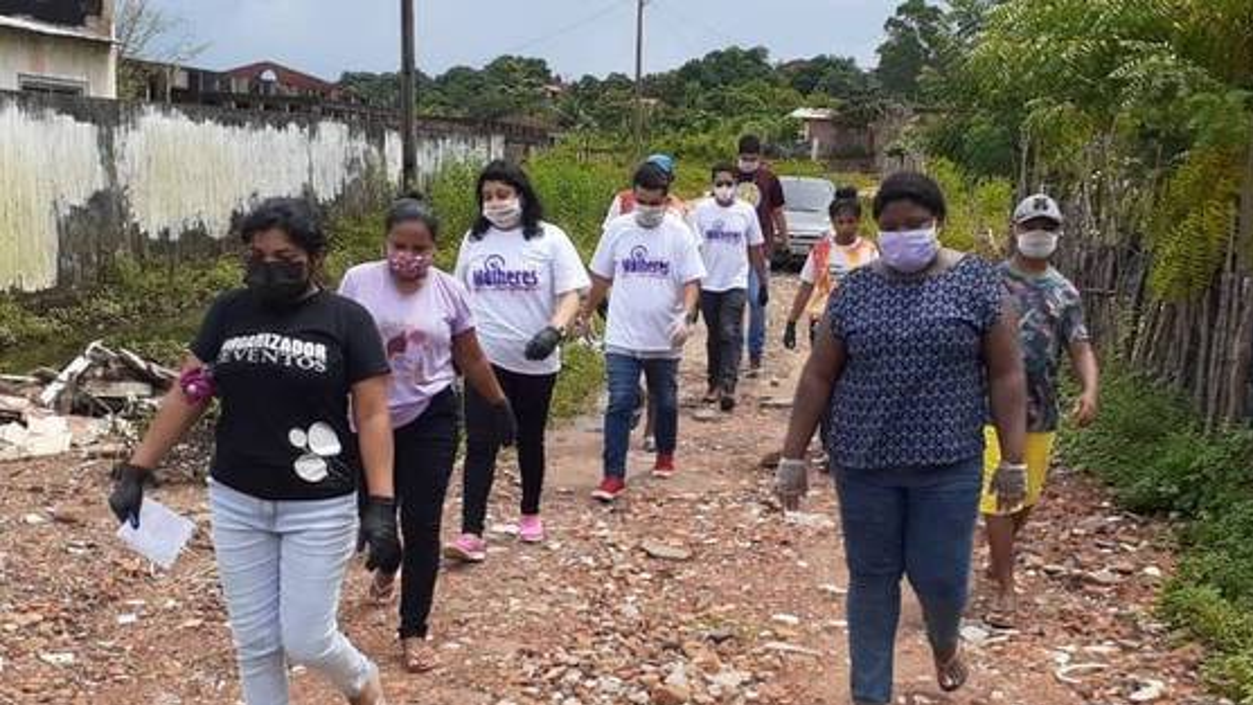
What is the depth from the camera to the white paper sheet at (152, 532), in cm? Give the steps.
Opposite edges: (122, 523), (177, 560)
Actual span across the line of sight ~ 18.6 cm
Span in the image = sqrt((177 - 122)**2 + (560 - 523)**2) = 66 px
Focal length ~ 1400 px
Distance from the camera = focal length * actual span / span in the image = 1400 * 18.6 / 66 = 394.5 cm
